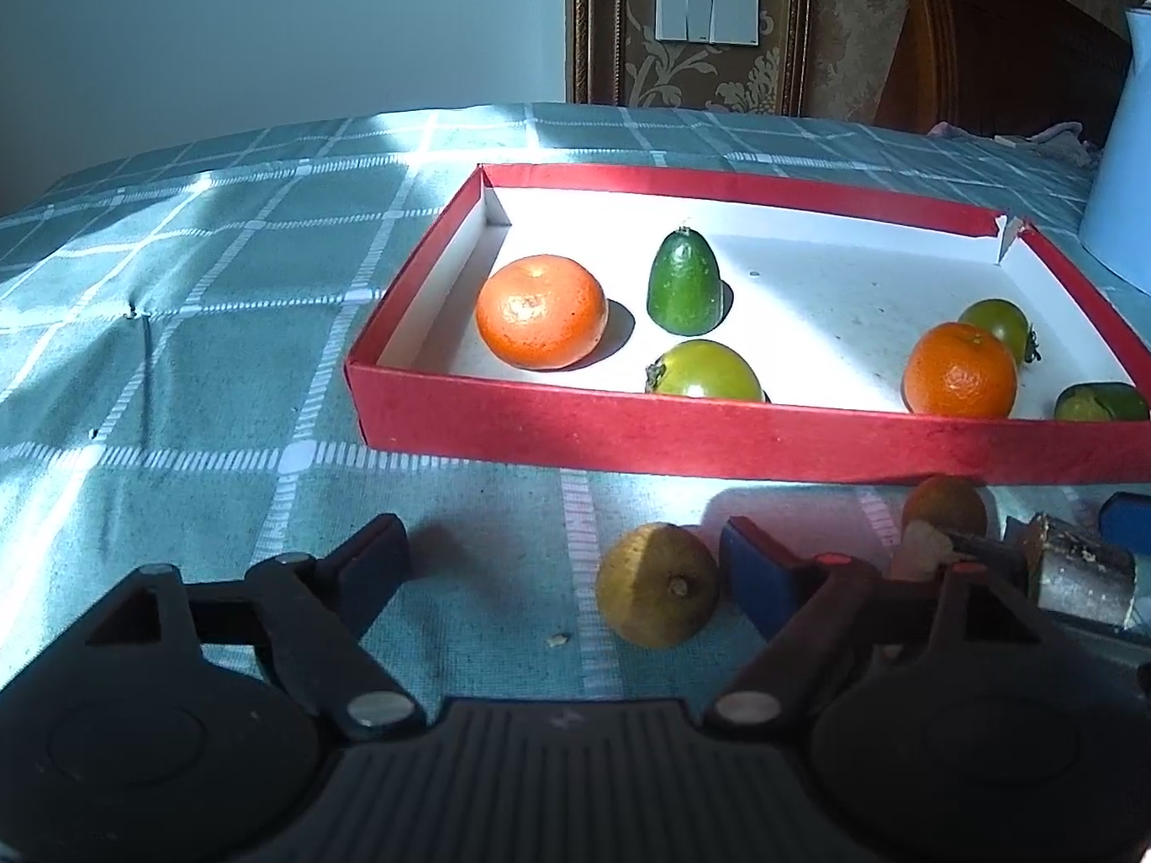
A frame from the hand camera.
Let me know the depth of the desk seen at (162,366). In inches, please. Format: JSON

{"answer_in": 9.1}

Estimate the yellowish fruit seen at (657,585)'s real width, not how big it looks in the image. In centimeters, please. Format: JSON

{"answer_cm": 2.9}

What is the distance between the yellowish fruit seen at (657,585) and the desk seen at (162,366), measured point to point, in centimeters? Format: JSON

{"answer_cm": 22.2}

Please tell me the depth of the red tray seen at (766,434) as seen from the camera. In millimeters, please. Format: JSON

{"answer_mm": 166}

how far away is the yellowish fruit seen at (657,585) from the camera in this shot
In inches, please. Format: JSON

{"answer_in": 5.1}

